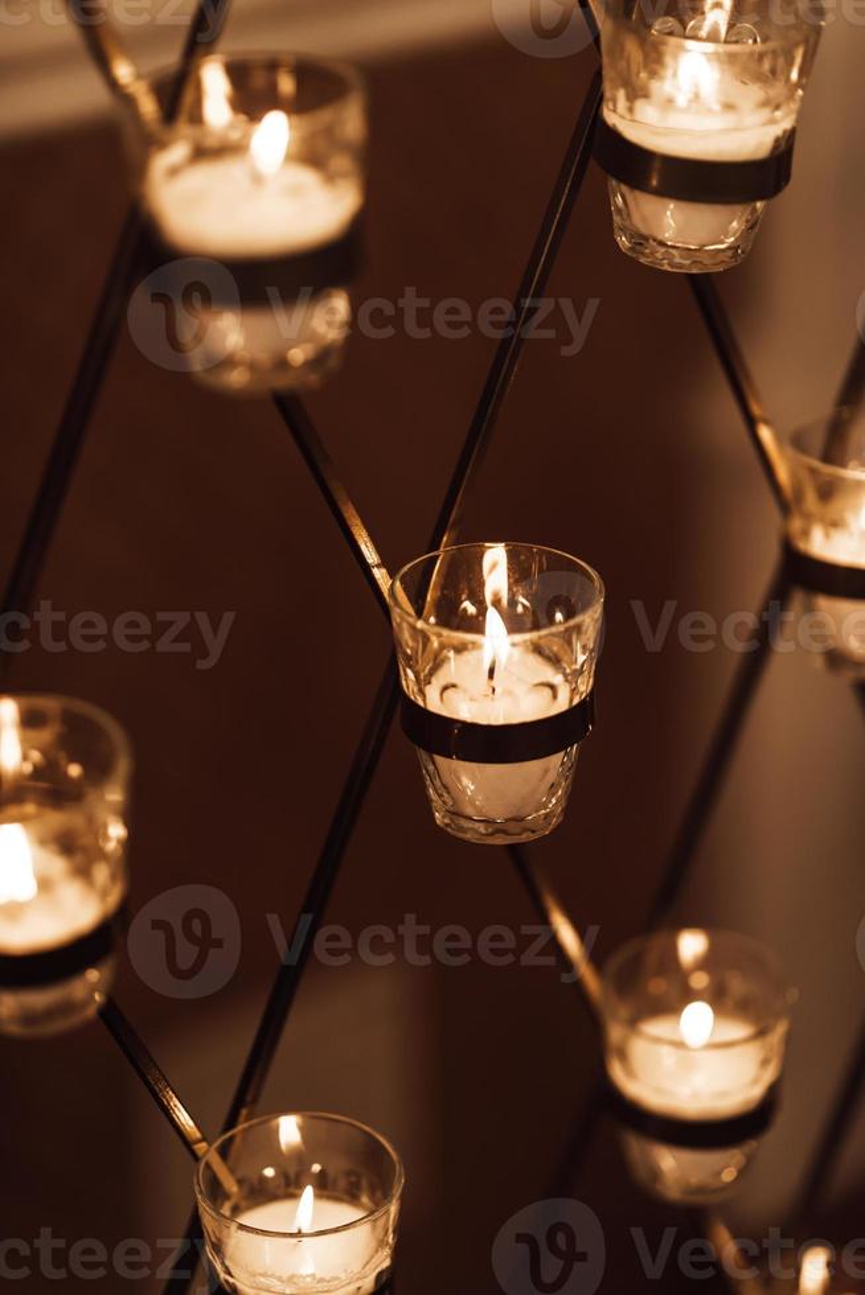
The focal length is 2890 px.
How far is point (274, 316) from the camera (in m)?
0.63
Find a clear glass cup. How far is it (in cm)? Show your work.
Location: (255, 218)
Edges: (240, 393), (271, 54)
Apparent span = sqrt((271 - 240)^2 + (393 - 54)^2) = 340 px
True span ≈ 7.5 cm
Distance = focal length * true span / apparent span = 2890 * 7.5 / 340 = 63.8 cm
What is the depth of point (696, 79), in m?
0.73
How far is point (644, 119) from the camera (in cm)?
72.9
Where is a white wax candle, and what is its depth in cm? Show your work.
Location: (245, 205)
Edges: (144, 194), (353, 216)
Apparent span = sqrt((353 - 144)^2 + (216 - 194)^2) = 210 px
True span ≈ 4.6 cm
Distance = focal length * true span / apparent span = 2890 * 4.6 / 210 = 63.3 cm
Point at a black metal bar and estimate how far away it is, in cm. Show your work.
Location: (443, 535)
Edges: (229, 1122), (594, 83)
Apparent span = sqrt((594 - 229)^2 + (1122 - 83)^2) = 1101 px
True span ≈ 28.8 cm
Distance = focal length * true span / apparent span = 2890 * 28.8 / 1101 = 75.6 cm
